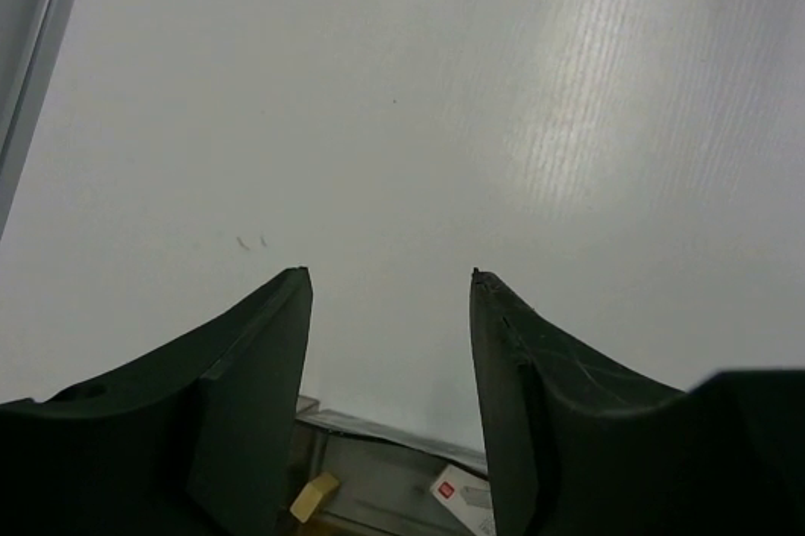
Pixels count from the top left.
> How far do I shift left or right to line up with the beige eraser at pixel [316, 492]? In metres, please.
0.052 metres to the left.
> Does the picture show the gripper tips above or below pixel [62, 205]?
Below.
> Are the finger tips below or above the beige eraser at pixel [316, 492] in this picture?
Above.
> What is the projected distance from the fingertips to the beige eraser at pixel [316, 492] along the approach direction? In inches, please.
0.9 inches.
